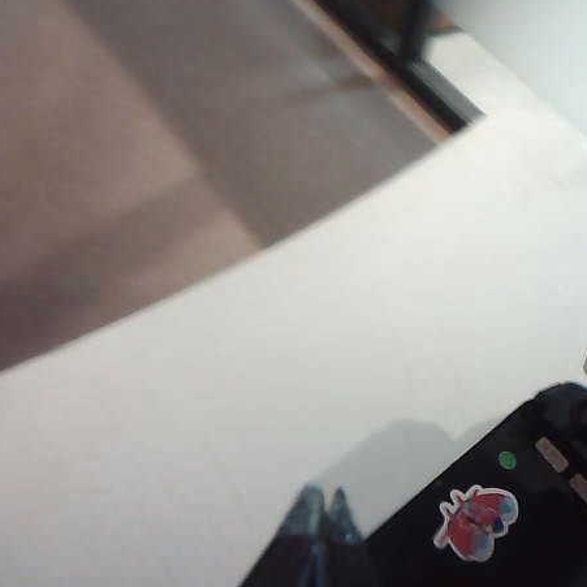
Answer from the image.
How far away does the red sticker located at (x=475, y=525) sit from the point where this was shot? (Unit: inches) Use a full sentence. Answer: From the lens, the red sticker located at (x=475, y=525) is about 11.8 in away.
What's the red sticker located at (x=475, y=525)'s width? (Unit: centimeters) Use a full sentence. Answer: The true width of the red sticker located at (x=475, y=525) is 3.4 cm.
